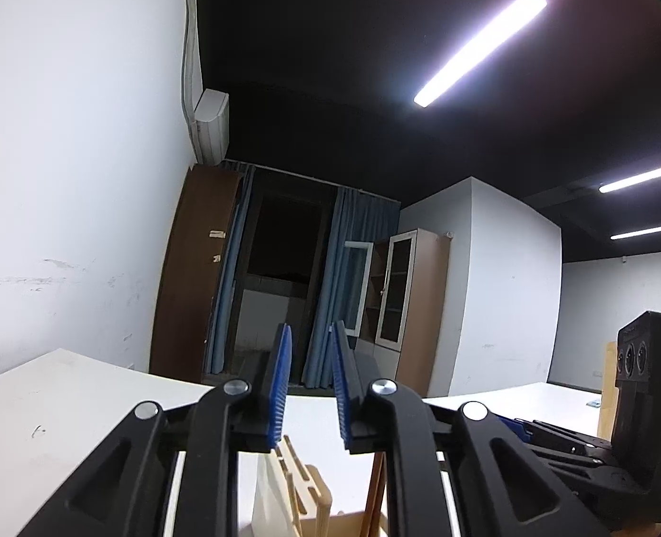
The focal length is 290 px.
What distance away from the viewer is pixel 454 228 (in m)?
2.421

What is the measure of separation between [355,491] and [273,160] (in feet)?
10.197

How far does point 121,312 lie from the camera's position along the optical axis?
1.239 metres

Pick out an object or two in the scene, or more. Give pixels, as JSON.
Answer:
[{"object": "holder", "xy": [289, 504]}, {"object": "brown chopsticks", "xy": [373, 504]}]

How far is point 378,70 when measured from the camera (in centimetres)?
171.3

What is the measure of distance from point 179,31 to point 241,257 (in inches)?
94.12

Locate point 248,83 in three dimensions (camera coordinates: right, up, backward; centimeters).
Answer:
(-64.0, 148.5, -193.5)

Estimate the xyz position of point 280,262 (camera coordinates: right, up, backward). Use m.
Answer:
(-0.577, 0.068, -3.336)

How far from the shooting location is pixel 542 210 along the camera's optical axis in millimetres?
2605

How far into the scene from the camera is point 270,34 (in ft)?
4.752

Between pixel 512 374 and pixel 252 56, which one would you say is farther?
pixel 512 374

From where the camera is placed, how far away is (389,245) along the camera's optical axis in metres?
2.699

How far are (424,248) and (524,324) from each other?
1.313 meters

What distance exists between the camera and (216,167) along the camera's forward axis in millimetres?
2073

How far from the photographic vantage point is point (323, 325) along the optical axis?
305.6cm

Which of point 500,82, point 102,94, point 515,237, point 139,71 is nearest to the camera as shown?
point 102,94

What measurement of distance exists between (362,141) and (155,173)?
189.4cm

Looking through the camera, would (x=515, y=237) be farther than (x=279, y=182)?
No
